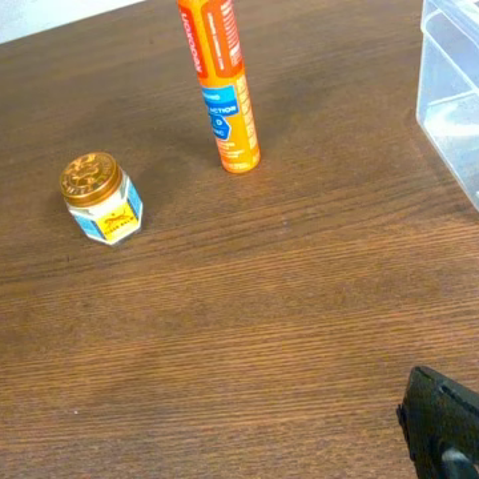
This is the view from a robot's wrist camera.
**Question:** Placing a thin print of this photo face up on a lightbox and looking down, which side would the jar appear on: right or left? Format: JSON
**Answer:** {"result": "left"}

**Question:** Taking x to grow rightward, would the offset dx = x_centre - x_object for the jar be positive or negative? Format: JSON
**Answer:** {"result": "positive"}

